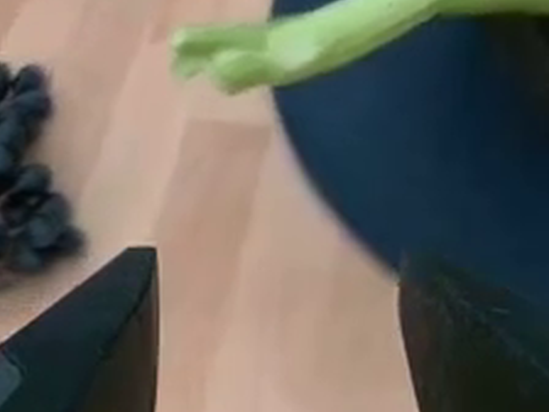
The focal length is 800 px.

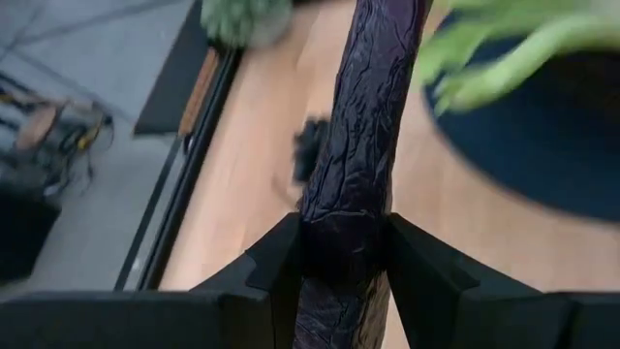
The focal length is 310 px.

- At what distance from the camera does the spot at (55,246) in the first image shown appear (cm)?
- 39 cm
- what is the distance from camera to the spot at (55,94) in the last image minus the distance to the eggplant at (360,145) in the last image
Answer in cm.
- 273 cm
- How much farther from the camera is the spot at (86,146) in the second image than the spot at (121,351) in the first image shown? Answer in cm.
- 219 cm
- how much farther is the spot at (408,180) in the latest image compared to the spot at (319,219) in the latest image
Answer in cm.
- 26 cm
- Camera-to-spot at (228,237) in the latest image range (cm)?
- 41 cm
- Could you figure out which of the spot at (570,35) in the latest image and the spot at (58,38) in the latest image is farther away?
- The spot at (58,38) in the latest image
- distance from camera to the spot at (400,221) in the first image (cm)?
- 39 cm
